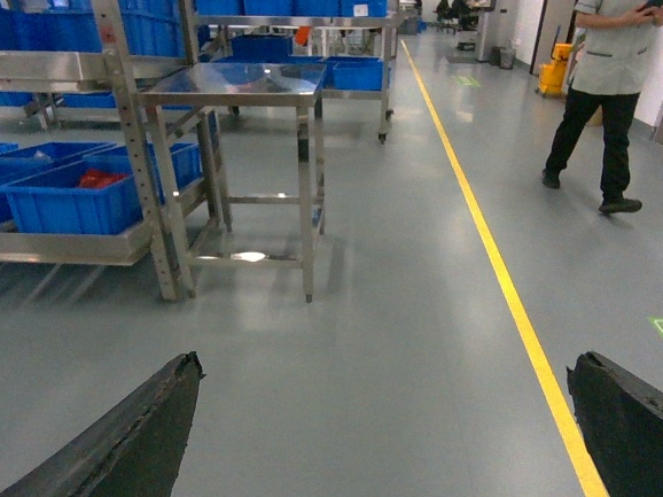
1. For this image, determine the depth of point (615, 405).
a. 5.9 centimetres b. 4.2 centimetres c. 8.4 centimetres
c. 8.4 centimetres
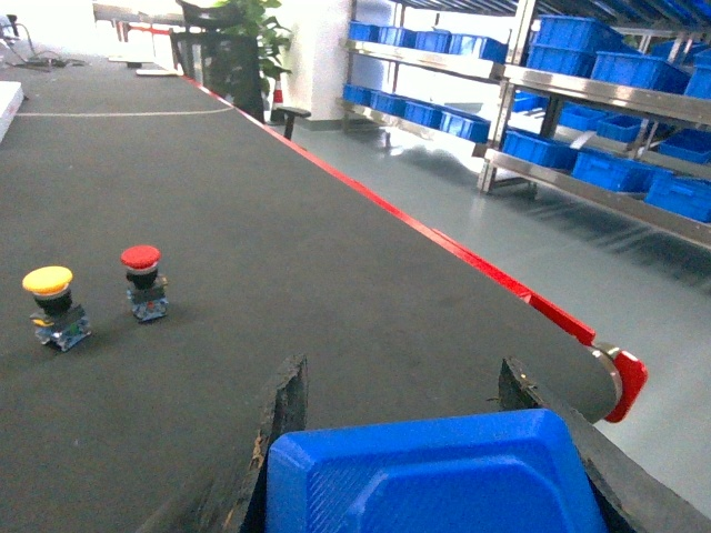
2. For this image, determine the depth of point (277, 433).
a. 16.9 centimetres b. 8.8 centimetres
b. 8.8 centimetres
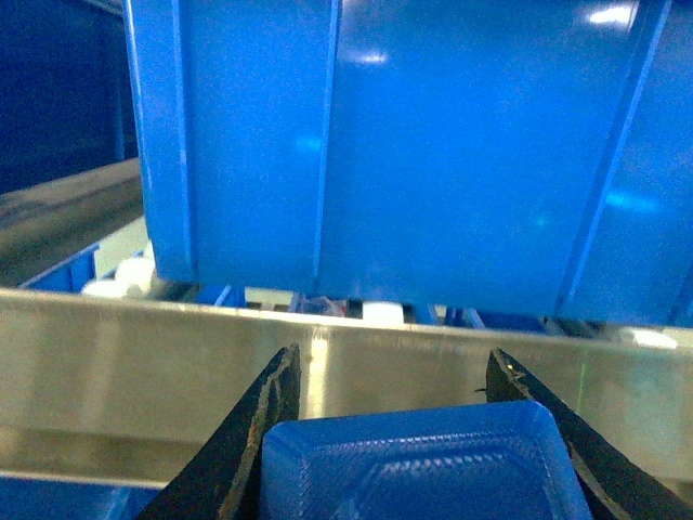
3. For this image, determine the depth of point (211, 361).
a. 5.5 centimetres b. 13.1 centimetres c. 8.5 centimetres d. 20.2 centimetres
d. 20.2 centimetres
